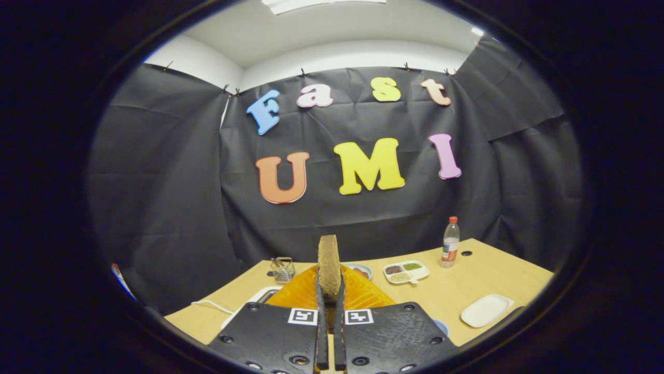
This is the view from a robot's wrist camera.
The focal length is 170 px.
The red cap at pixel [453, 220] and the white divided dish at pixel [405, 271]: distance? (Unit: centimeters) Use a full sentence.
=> The direct distance between the red cap at pixel [453, 220] and the white divided dish at pixel [405, 271] works out to 28 centimeters.
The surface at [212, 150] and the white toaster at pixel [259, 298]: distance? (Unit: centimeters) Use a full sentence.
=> The direct distance between the surface at [212, 150] and the white toaster at pixel [259, 298] works out to 100 centimeters.
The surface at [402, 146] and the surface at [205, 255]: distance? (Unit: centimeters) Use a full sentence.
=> The direct distance between the surface at [402, 146] and the surface at [205, 255] works out to 132 centimeters.
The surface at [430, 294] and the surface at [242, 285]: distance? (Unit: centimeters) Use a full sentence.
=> The direct distance between the surface at [430, 294] and the surface at [242, 285] works out to 71 centimeters.
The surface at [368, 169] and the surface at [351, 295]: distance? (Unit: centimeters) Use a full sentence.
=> The direct distance between the surface at [368, 169] and the surface at [351, 295] works out to 84 centimeters.
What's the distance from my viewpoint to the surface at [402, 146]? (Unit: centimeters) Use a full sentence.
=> The estimated depth of the surface at [402, 146] from the camera is 88 centimeters.
